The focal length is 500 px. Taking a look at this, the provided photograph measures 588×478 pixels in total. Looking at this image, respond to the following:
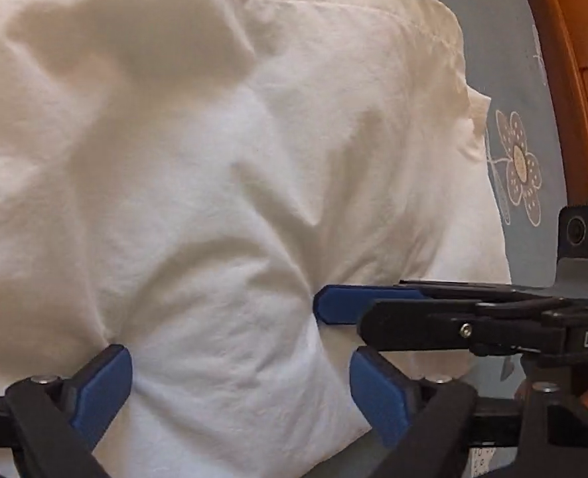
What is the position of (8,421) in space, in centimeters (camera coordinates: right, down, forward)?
(-5.6, 3.7, 8.2)

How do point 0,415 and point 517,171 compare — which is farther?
point 517,171

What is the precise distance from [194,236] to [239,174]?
2.9 centimetres

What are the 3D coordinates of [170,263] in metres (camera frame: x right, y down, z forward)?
(-0.040, 0.008, 0.156)

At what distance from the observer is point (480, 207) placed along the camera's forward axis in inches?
13.75

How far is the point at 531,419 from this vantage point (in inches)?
3.12

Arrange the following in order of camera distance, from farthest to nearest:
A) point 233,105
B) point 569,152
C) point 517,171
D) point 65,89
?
point 569,152
point 517,171
point 233,105
point 65,89

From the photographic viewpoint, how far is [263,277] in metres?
0.18

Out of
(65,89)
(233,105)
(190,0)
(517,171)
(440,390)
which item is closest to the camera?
(440,390)

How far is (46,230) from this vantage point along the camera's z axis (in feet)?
0.40

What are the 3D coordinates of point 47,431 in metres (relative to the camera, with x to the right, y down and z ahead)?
(-0.042, 0.034, 0.074)

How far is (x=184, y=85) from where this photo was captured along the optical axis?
0.541 feet

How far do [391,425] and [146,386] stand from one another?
0.243ft

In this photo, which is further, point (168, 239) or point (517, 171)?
point (517, 171)

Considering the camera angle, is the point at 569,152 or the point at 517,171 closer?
the point at 517,171

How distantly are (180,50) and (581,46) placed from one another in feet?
2.95

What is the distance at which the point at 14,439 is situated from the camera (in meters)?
0.08

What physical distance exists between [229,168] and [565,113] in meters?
0.84

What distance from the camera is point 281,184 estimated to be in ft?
0.62

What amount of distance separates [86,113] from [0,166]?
3.1 cm

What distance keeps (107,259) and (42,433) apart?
0.07m

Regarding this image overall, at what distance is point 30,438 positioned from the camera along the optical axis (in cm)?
7.0

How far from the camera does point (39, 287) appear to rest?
0.391ft
